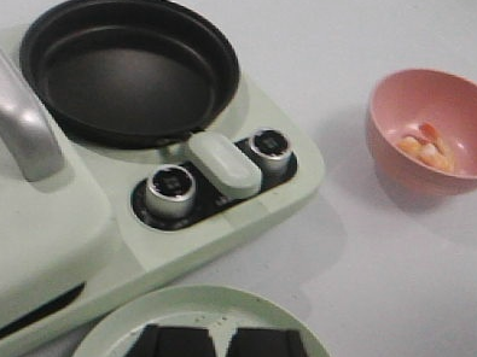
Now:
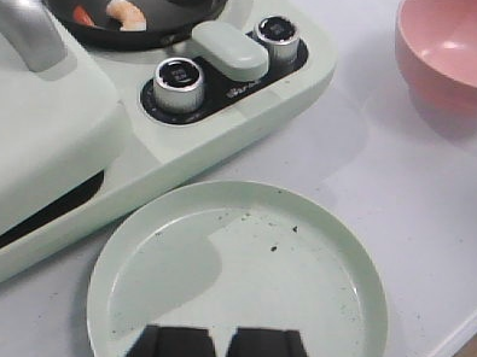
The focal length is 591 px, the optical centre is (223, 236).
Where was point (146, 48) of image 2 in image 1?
[140, 148]
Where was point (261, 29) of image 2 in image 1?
[255, 141]
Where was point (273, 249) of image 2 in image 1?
out of view
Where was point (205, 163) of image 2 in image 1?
[188, 267]
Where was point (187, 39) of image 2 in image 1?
[182, 143]
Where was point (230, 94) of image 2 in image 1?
[219, 202]
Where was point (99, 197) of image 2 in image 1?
[80, 303]
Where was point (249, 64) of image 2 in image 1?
[242, 183]
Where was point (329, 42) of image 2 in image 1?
[316, 154]
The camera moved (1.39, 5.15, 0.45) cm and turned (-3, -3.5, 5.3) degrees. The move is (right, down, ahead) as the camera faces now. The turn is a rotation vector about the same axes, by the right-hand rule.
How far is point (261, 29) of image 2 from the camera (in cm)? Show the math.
Match in image 1: (255, 141)
Lens distortion: small
Without the rotation = (255, 141) rotated by (3, 3.5, -5.3) degrees = (281, 104)
Parallax in y = 104 - 29 = 75 px
Pixels from centre = 104 - 236 = -132 px
Depth = (focal length * move down - pixels from centre * move ahead) / parallax = (591 * 5.15 - (-132) * 0.45) / 75 = (3043.65 - (-59.4)) / 75 = 3103.05 / 75 = 41.4 cm
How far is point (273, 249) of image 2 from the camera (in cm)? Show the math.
Match in image 1: out of view, so can't triangulate
Depth by eye: about 40.7 cm
